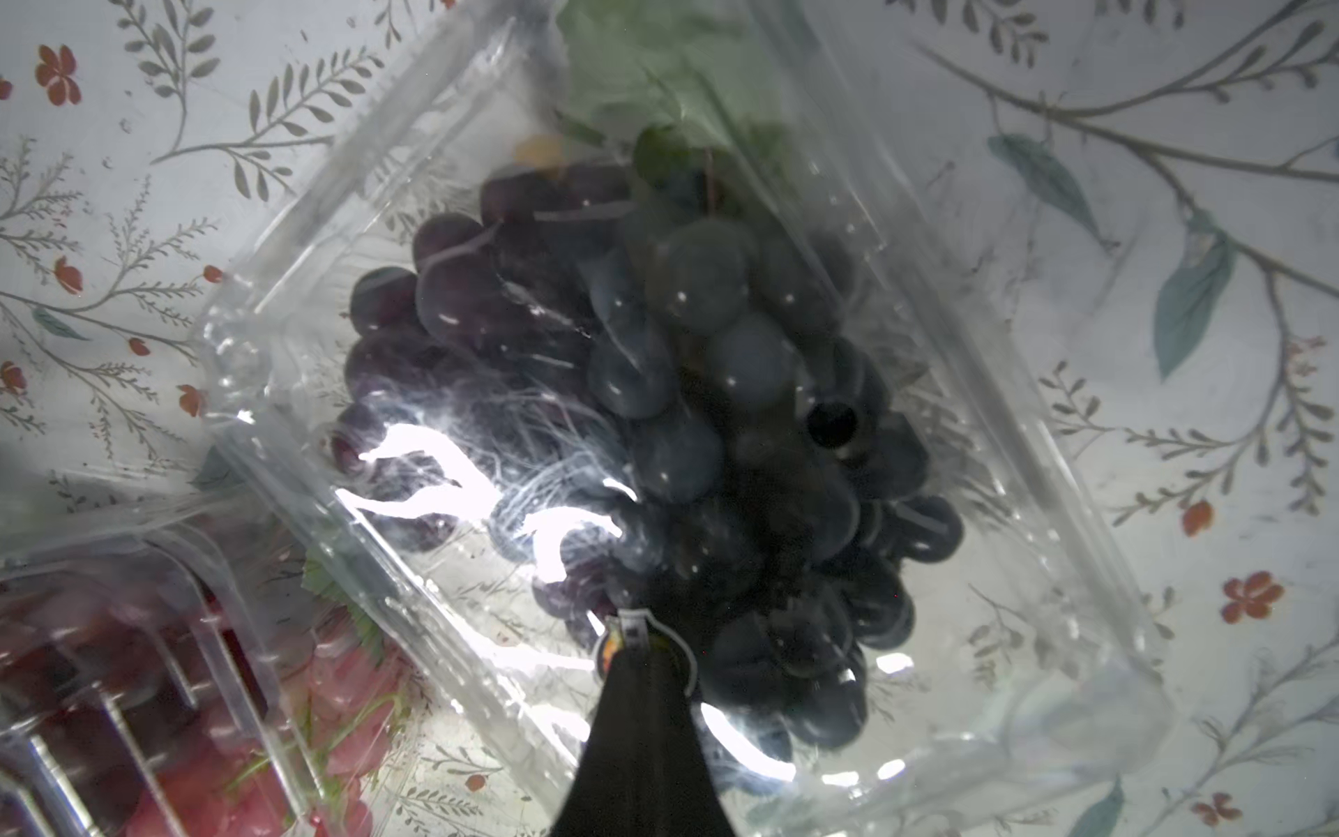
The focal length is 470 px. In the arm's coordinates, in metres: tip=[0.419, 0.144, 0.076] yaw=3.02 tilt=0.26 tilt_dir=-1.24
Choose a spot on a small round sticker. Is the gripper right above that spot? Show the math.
Small round sticker: pixel (608, 649)
Going straight down, the gripper lands at: (674, 525)
Gap right in the image ≈ -0.008 m
Gap up in the image ≈ 0.008 m, after correcting for the viewing angle (in raw pixels, the point is below the landing spot)
Image right, in the arm's axes = (cos(yaw), sin(yaw)) = (cos(3.02), sin(3.02)) = (-0.993, 0.121)
Image up, in the arm's axes = (-sin(yaw), cos(yaw)) = (-0.121, -0.993)
Move = gap right * image right + gap up * image up = -0.008 * (-0.993, 0.121) + 0.008 * (-0.121, -0.993) = (0.007, -0.009) m
Target = tip + move = (0.419, 0.144) + (0.007, -0.009) = (0.426, 0.135) m
Length of the move = sqrt(0.007^2 + (-0.009)^2) = 0.011 m
Lined up (within 0.02 m)? 0.011 < 0.02, so yes
